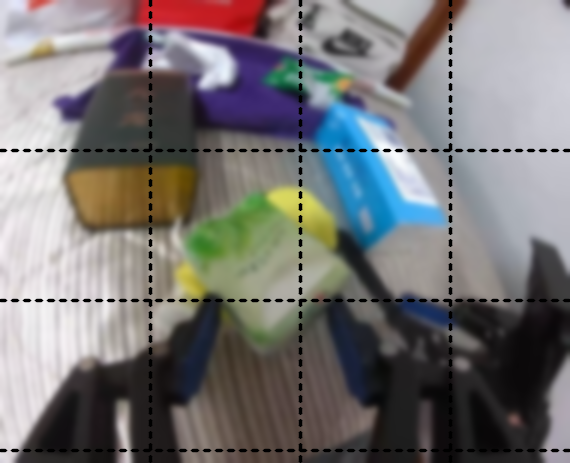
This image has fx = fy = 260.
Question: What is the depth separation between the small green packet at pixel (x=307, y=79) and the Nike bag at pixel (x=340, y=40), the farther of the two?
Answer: ~15.1 cm

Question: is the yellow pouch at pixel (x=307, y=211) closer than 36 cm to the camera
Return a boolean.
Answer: true

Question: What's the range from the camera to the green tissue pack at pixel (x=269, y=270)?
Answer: ~10.6 cm

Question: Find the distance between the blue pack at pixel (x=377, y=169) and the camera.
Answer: ~20.9 cm

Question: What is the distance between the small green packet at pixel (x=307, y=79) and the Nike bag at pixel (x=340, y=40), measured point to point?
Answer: ~27.7 cm

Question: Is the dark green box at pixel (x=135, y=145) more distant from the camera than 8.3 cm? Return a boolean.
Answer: true

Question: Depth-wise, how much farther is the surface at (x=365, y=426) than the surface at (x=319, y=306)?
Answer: ~4.4 cm

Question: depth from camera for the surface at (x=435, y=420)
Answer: ~5.4 cm

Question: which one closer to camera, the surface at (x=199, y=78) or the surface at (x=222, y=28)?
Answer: the surface at (x=199, y=78)

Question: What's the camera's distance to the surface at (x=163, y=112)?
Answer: ~13.7 cm

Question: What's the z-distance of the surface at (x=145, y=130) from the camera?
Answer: ~12.4 cm

